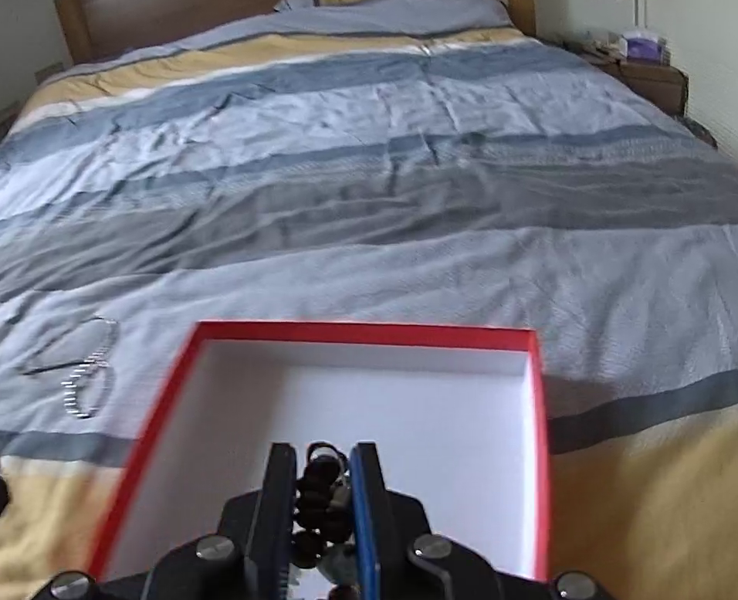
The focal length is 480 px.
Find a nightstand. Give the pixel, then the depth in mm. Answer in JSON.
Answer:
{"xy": [648, 76], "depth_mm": 1297}

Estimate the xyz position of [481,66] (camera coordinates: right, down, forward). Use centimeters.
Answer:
(24.6, -49.4, 90.2)

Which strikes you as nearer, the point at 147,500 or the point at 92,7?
the point at 147,500

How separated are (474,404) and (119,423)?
0.753 feet

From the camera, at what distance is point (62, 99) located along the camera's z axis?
120.3 centimetres

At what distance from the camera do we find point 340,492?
0.112 metres

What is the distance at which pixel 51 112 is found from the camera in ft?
3.819

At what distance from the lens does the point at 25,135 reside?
1.100 metres

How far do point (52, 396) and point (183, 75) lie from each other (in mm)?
1201

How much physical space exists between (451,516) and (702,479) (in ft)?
0.463

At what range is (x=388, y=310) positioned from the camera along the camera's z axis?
32.8 centimetres

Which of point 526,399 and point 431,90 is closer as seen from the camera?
point 526,399

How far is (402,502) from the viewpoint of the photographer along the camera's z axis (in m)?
0.095

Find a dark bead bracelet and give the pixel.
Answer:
(316, 503)

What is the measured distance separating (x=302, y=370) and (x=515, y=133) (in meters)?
0.460

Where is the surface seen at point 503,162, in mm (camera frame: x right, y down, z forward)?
(154, -156, 509)

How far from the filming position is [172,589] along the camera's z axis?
6.1cm

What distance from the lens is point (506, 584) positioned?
7.2cm
